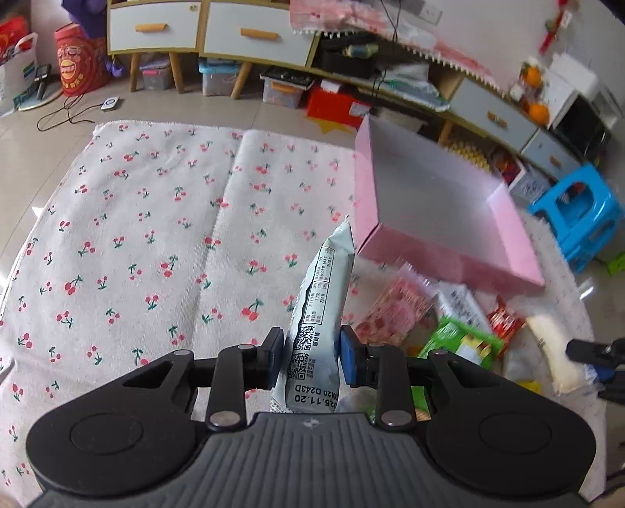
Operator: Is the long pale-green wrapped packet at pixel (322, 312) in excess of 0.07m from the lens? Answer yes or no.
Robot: Yes.
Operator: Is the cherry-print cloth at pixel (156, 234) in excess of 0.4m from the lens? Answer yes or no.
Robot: No.
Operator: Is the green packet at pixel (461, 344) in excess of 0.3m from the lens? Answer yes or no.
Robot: No.
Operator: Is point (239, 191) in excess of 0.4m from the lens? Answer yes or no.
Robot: No.
